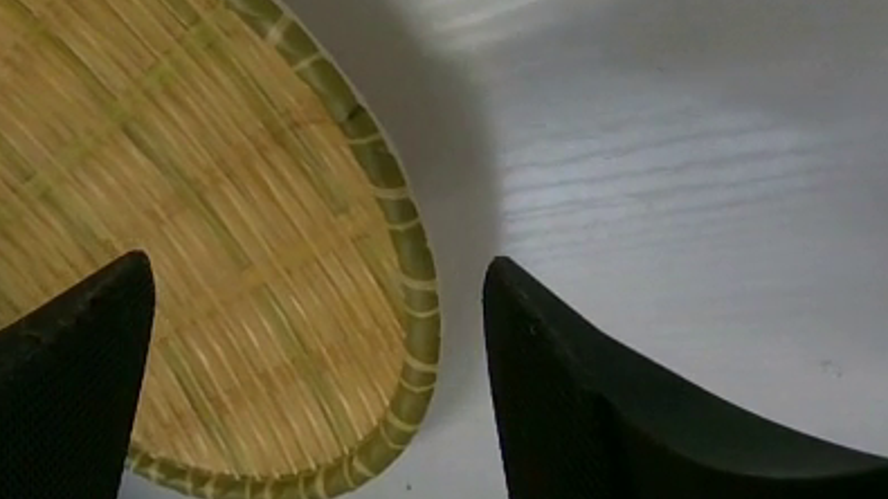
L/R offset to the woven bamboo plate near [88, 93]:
Left by 6.2 centimeters.
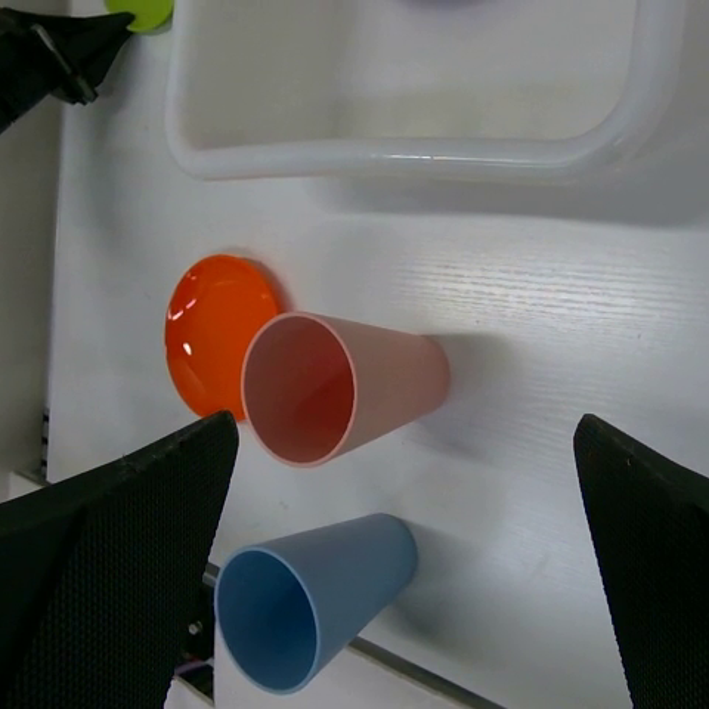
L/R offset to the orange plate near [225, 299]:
Left by 17.8 centimeters.
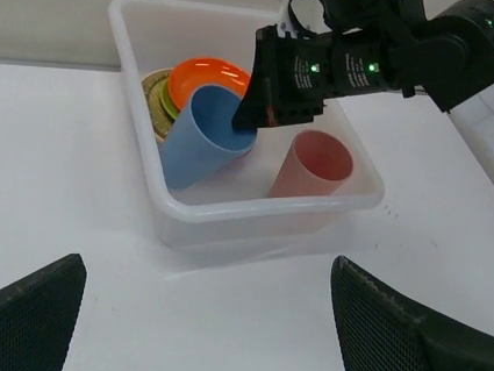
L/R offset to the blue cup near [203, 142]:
Left by 1.7 centimeters.
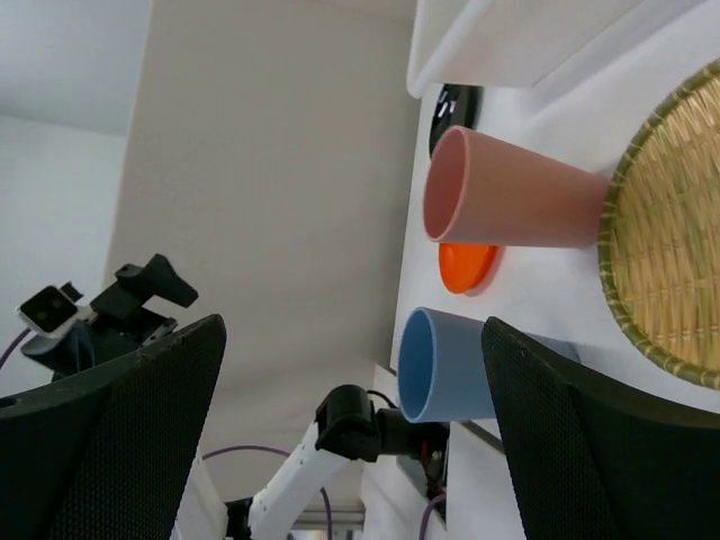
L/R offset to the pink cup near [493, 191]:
Right by 9.1 centimeters.
